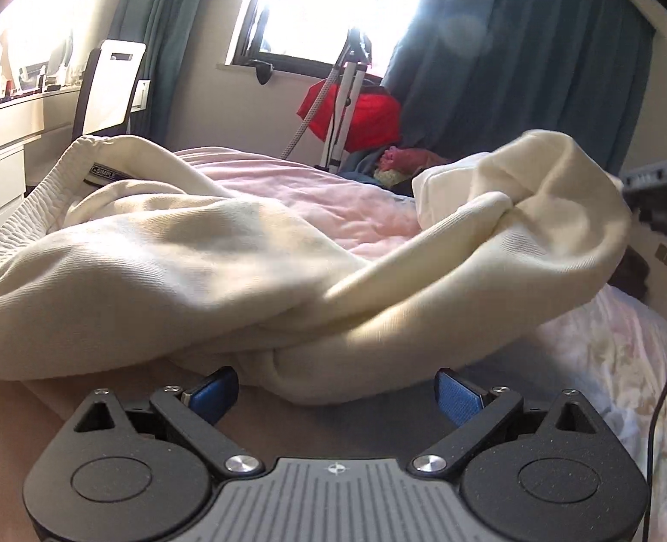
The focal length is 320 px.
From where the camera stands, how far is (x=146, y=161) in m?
0.274

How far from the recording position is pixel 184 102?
141.1 centimetres

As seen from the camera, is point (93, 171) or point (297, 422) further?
point (93, 171)

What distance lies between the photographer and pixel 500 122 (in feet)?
4.458

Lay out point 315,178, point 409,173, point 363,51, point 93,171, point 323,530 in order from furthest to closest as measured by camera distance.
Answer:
point 409,173
point 363,51
point 315,178
point 93,171
point 323,530

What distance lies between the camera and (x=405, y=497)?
0.157 ft

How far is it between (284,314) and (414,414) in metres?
0.119

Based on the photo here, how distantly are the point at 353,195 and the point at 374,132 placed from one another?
82.5cm

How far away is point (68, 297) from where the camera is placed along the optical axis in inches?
4.42

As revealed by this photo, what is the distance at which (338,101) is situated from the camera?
3.102 ft

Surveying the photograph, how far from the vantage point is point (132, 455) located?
5.3cm

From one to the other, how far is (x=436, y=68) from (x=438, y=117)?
253 millimetres

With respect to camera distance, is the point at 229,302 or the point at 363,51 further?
the point at 363,51

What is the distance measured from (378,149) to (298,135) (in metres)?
0.410

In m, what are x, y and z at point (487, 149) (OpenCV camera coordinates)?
(0.789, -0.643, 1.438)

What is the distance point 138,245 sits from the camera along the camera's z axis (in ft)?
0.482

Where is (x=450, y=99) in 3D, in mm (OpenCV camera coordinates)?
(554, -834, 1309)

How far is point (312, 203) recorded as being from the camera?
17.34 inches

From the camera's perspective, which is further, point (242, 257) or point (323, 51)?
point (323, 51)

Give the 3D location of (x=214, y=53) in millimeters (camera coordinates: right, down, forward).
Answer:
(-619, -1142, 1302)

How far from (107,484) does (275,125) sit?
1658mm

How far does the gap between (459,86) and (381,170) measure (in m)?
0.606

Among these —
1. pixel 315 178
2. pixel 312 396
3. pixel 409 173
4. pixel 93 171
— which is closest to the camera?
pixel 312 396
